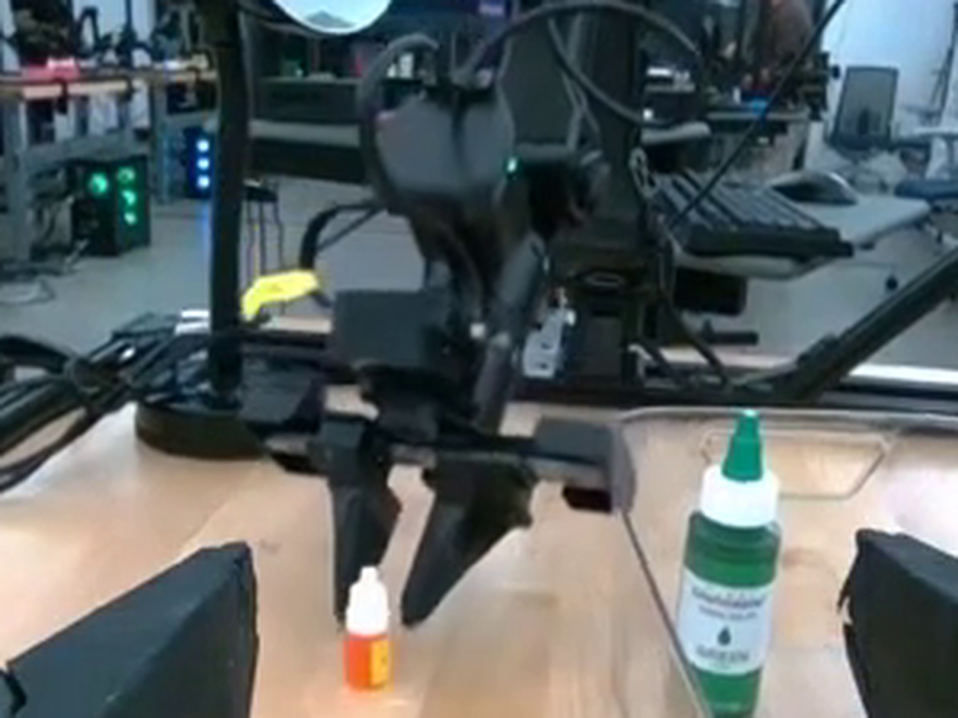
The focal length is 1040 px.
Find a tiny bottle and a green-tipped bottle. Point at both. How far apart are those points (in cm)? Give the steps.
Tiny bottle: pixel (363, 645), depth: about 42.5 cm
Green-tipped bottle: pixel (735, 527), depth: about 38.5 cm
Difference in the image plane: about 15.1 cm
Depth difference = 42.5 - 38.5 = 4.0 cm
Total distance = sqrt(difference in the image plane^2 + depth difference^2) = sqrt(15.1^2 + 4.0^2) = 15.6 cm
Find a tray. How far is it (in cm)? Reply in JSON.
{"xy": [933, 479], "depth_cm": 66.5}
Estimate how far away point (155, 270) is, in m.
4.589
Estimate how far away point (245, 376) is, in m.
0.699
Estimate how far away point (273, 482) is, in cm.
61.5
